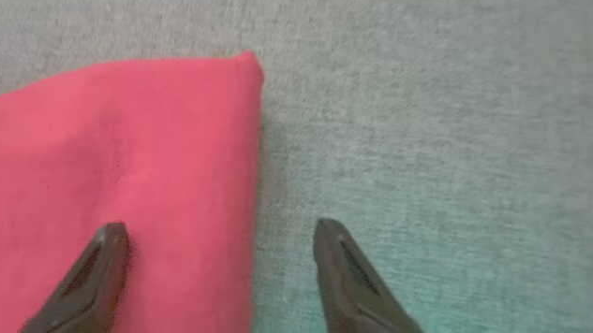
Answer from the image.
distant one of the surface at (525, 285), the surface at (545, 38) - The surface at (545, 38)
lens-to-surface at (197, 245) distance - 10 centimetres
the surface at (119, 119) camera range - 11 centimetres
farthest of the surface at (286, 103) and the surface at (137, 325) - The surface at (286, 103)
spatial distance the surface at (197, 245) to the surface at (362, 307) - 4 centimetres
